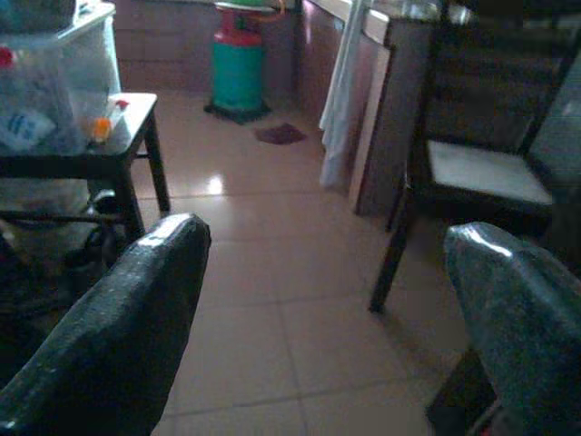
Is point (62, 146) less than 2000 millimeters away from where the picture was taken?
yep
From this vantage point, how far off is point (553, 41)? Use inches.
about 37.6 inches
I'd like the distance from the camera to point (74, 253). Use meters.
about 0.893 meters
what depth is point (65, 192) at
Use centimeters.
about 99.6 centimeters
